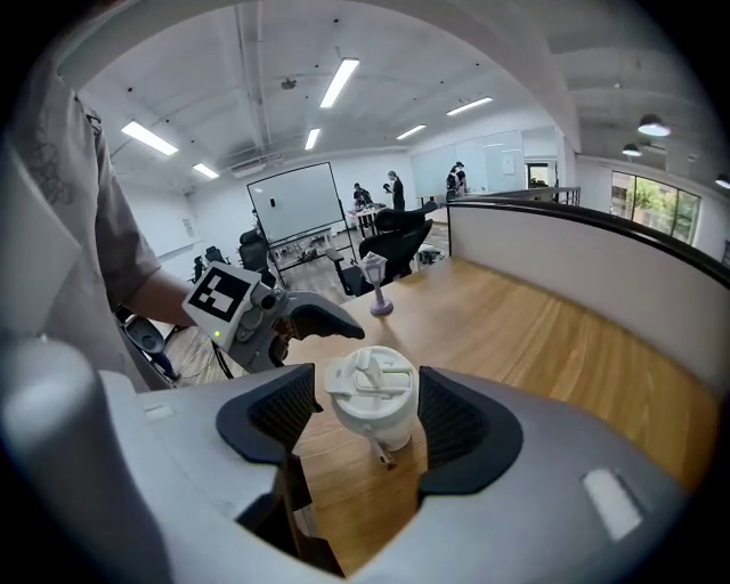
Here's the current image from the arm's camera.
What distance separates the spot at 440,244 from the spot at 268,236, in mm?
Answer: ~3034 mm
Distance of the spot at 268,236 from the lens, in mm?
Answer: ~2251 mm
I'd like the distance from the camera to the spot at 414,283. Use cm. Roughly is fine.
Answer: ~66 cm
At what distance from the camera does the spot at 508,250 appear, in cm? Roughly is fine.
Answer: ~53 cm
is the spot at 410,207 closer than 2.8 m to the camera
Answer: no
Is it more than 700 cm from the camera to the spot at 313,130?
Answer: no
